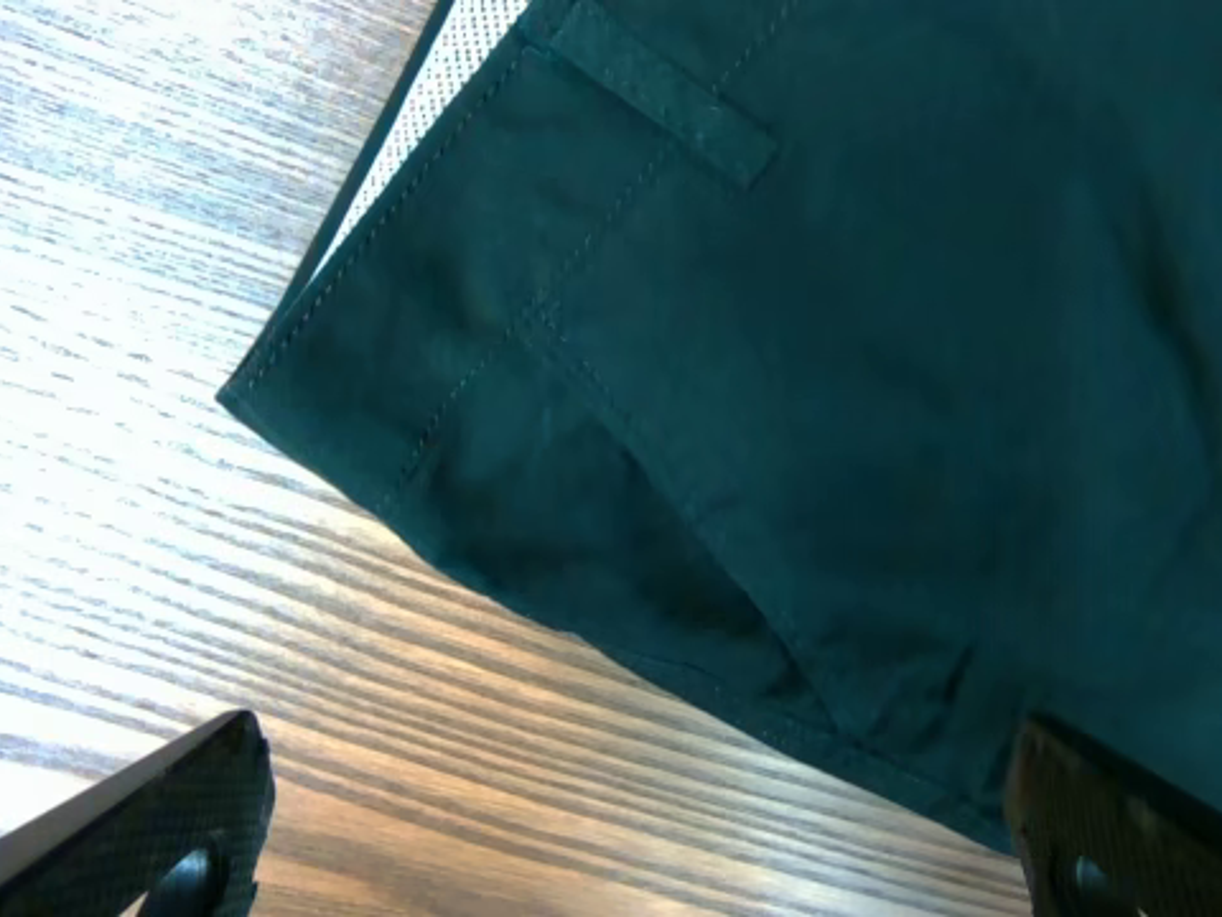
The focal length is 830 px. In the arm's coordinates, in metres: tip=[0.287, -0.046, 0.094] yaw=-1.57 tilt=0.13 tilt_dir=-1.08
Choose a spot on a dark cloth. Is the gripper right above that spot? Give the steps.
Dark cloth: at (866, 340)
Where the gripper would land: (593, 446)
Offset right in the image ≈ 0.062 m
Offset up in the image ≈ 0.021 m
Image right, in the arm's axes = (cos(yaw), sin(yaw)) = (cos(-1.57), sin(-1.57)) = (0.001, -1.000)
Image up, in the arm's axes = (-sin(yaw), cos(yaw)) = (1.000, 0.001)
Move = offset right * image right + offset up * image up = 0.062 * (0.001, -1.000) + 0.021 * (1.000, 0.001) = (0.021, -0.062) m
Target = tip + move = (0.287, -0.046) + (0.021, -0.062) = (0.308, -0.108) m
Length of the move = sqrt(0.021^2 + (-0.062)^2) = 0.065 m
Lined up (within 0.02 m)? 0.065 >= 0.02, so no
